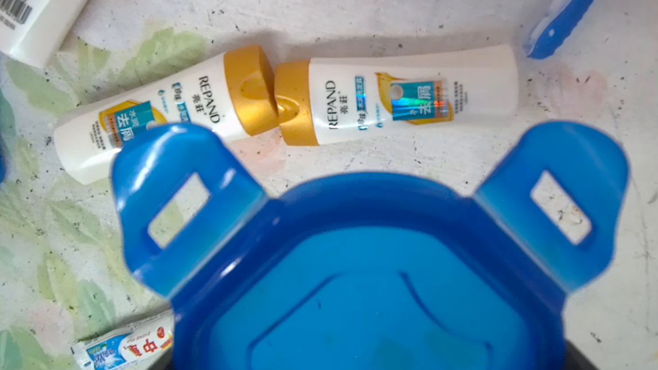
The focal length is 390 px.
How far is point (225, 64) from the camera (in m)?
0.198
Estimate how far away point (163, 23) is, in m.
0.216
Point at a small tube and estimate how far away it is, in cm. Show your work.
Pixel: (340, 98)
Opposite edges: (277, 104), (518, 87)
Size in pixels = sqrt((518 - 277)**2 + (104 - 87)**2) = 242 px
True size ~ 11.9 cm
Depth = focal length * true size / size in pixels = 390 * 11.9 / 242 = 19.2 cm
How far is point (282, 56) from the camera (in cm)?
21.5
